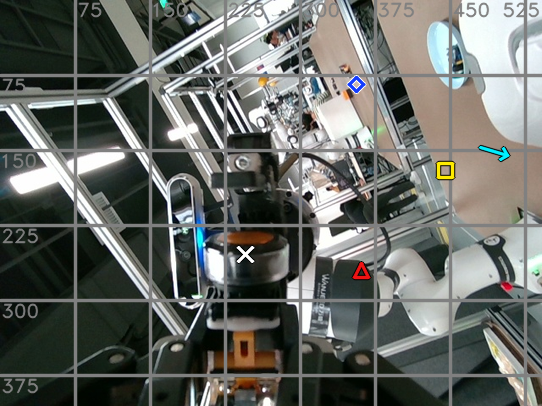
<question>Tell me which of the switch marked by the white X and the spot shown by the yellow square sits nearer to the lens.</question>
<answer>The switch marked by the white X</answer>
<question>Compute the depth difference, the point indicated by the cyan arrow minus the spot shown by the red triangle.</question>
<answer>About 37.7 centimeters</answer>
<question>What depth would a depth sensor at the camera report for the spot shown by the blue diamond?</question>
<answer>About 231.3 centimeters</answer>
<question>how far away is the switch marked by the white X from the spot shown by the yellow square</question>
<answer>About 142.6 centimeters</answer>
